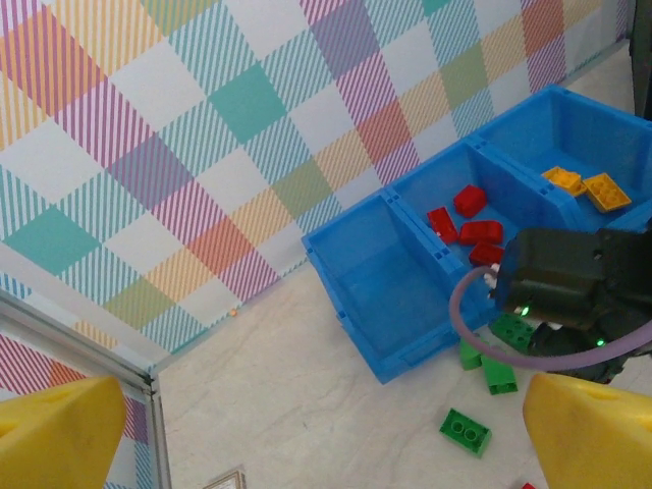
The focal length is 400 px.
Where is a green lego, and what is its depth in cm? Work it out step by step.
Pixel: (460, 428)
Edge pixels: (459, 444), (473, 420)
Apparent size = sqrt((473 - 459)^2 + (444 - 420)^2) = 28 px
True size: about 3.1 cm
Depth = focal length * true size / apparent size = 400 * 3.1 / 28 = 44.3 cm
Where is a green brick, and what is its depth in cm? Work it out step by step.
Pixel: (499, 374)
Edge pixels: (485, 376), (512, 370)
Apparent size = sqrt((512 - 485)^2 + (376 - 370)^2) = 28 px
True size: about 3.1 cm
Depth = focal length * true size / apparent size = 400 * 3.1 / 28 = 44.3 cm
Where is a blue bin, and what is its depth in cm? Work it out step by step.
Pixel: (388, 279)
Edge pixels: (348, 210), (436, 352)
Apparent size = sqrt((436 - 348)^2 + (352 - 210)^2) = 167 px
True size: about 24.8 cm
Depth = focal length * true size / apparent size = 400 * 24.8 / 167 = 59.4 cm
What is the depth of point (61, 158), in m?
0.527
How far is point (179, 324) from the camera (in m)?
0.758
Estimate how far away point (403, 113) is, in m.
0.701
